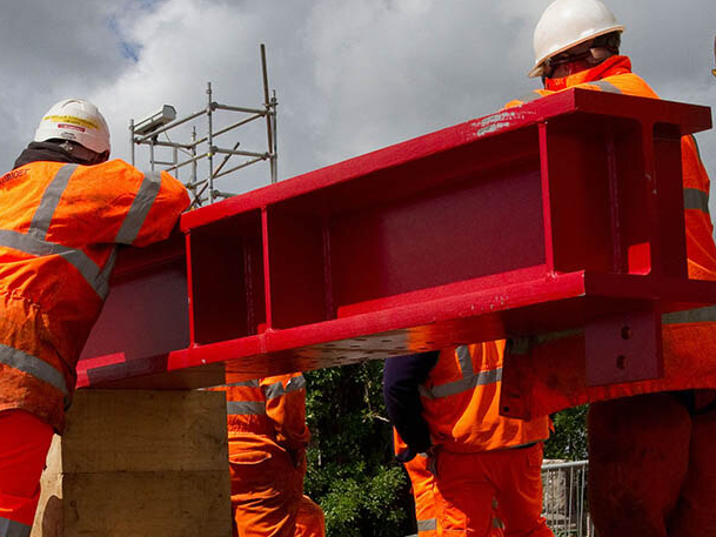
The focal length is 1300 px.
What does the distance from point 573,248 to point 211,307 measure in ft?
5.54

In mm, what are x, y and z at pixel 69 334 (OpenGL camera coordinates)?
(-1055, -241, -4733)

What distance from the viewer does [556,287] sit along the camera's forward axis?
3414 mm

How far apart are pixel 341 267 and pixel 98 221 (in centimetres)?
95

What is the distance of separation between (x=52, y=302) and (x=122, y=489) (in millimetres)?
1044

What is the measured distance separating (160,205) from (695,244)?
6.24ft

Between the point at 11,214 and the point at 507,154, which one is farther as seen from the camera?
the point at 11,214

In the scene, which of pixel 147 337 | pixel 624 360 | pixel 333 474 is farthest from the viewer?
pixel 333 474

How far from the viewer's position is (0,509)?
4474 mm

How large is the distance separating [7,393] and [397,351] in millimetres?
1366

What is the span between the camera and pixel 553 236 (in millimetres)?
3467

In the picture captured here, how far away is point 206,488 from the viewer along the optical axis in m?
5.58

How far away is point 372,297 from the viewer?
4.21 m

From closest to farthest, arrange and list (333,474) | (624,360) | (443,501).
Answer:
(624,360)
(443,501)
(333,474)

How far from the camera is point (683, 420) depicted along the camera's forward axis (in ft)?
14.2

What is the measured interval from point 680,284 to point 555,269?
1.17 feet

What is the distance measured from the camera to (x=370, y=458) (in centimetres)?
2023

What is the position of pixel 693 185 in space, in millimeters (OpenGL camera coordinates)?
(1109, 276, -4330)

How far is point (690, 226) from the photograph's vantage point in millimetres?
4318

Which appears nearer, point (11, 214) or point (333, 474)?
point (11, 214)

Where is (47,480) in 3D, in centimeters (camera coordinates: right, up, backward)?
(-127, -86, -527)

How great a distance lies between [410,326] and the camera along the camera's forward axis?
382 centimetres

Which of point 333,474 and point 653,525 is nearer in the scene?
point 653,525
